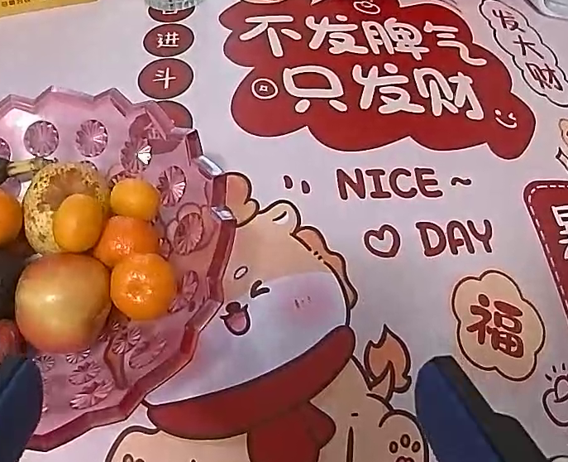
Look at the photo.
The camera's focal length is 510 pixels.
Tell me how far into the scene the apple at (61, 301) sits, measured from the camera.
27.5 cm
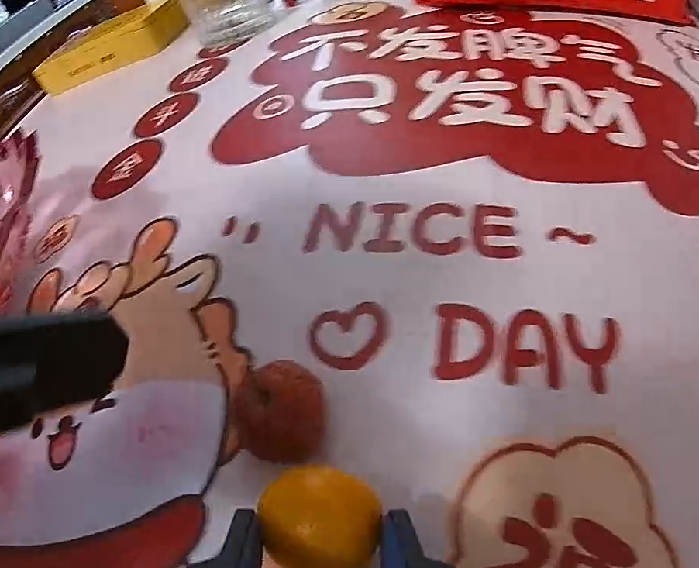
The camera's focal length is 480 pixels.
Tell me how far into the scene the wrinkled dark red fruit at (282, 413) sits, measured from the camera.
13.5 cm
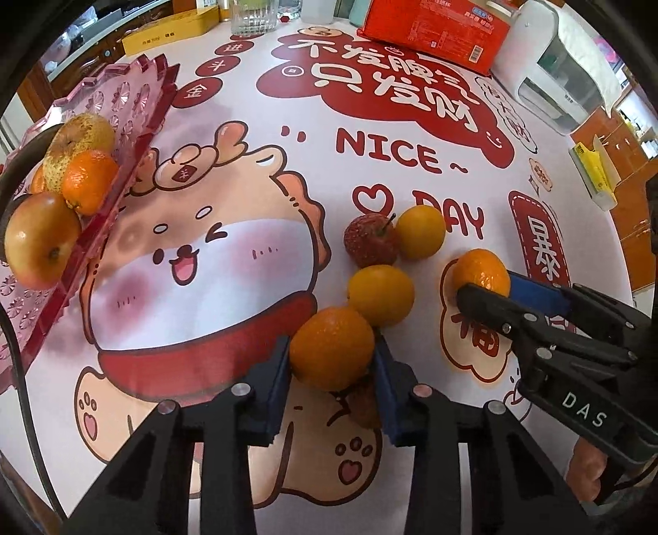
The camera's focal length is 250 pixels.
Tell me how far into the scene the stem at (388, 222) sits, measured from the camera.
13.6 cm
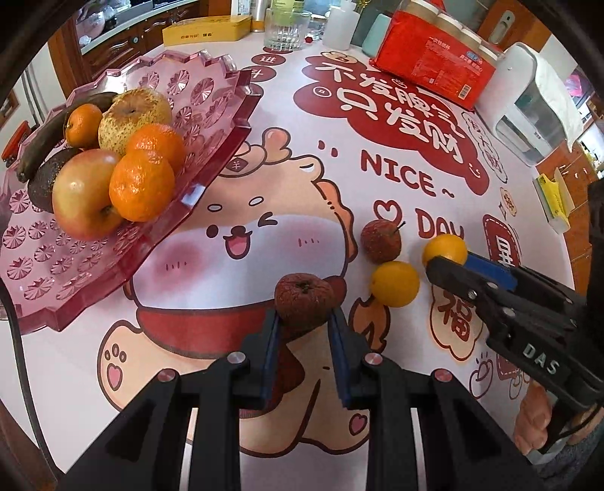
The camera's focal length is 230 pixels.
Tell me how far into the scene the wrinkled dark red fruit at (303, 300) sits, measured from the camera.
10.9 cm
